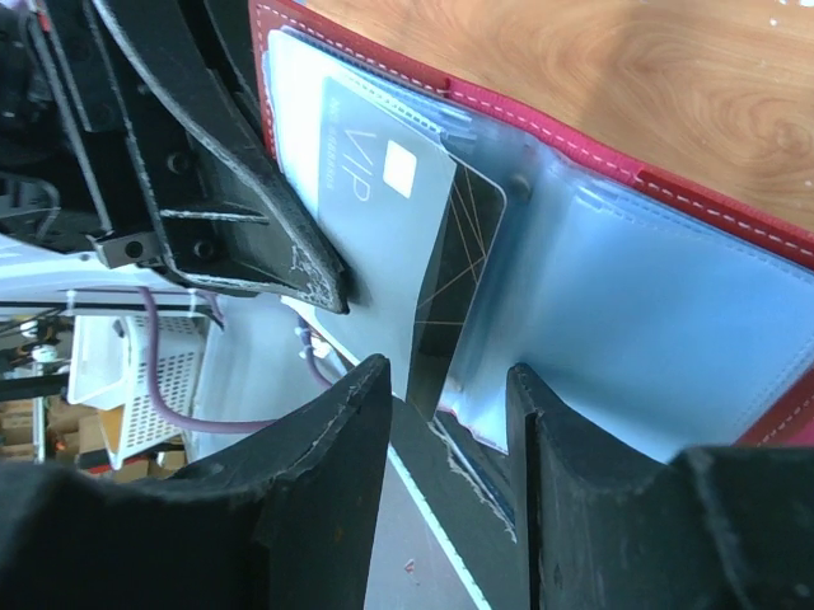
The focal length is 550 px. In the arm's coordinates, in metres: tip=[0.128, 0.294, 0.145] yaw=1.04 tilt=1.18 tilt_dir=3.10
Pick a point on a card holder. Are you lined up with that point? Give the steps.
Card holder: at (768, 314)
Going straight down, the gripper lands at: (447, 367)
Gap right in the image ≈ 0.079 m
Gap up in the image ≈ 0.012 m
Image right, in the arm's axes = (cos(yaw), sin(yaw)) = (cos(1.04), sin(1.04)) = (0.506, 0.862)
Image up, in the arm's axes = (-sin(yaw), cos(yaw)) = (-0.862, 0.506)
Move = gap right * image right + gap up * image up = 0.079 * (0.506, 0.862) + 0.012 * (-0.862, 0.506) = (0.030, 0.074) m
Target = tip + move = (0.128, 0.294) + (0.030, 0.074) = (0.158, 0.368) m
Length of the move = sqrt(0.030^2 + 0.074^2) = 0.080 m
Lined up (within 0.02 m)? 0.080 >= 0.02, so no
